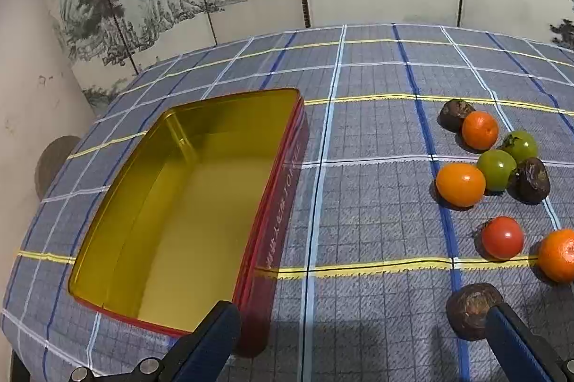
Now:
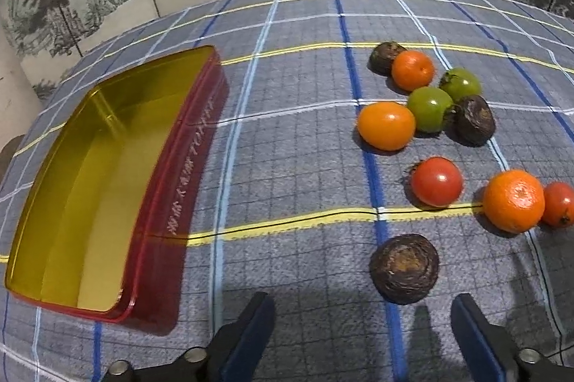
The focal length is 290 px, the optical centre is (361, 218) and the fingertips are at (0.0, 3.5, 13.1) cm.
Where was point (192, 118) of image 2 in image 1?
[286, 159]
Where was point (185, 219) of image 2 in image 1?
[277, 254]
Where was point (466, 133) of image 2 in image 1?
[526, 194]
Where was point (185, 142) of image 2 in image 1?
[280, 182]
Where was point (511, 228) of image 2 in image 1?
[560, 279]
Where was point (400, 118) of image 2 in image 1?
[474, 179]
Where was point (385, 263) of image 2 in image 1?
[462, 306]
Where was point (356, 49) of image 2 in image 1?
[425, 103]
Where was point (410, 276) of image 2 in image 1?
[481, 318]
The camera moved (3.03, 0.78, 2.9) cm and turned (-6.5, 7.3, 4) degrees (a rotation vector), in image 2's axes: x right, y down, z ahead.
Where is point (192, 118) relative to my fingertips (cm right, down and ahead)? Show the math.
In image 1: (286, 159)
Lens distortion: too large to triangulate
Depth ≈ 16.6 cm
Right of the camera ≈ -11.6 cm
Down from the camera ≈ -6.9 cm
Offset = (right, down, depth) - fingertips = (-11.6, -6.9, 16.6) - (0.0, 3.5, 13.1) = (-11.6, -10.4, 3.5) cm
If I closed now, would that point be between the fingertips? no
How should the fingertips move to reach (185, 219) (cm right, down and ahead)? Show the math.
In image 1: (277, 254)
Lens distortion: too large to triangulate
Depth ≈ 16.1 cm
Right of the camera ≈ -11.3 cm
Down from the camera ≈ 0.0 cm
Offset = (right, down, depth) - fingertips = (-11.3, 0.0, 16.1) - (0.0, 3.5, 13.1) = (-11.3, -3.5, 3.0) cm
If I closed now, would that point be between the fingertips? no
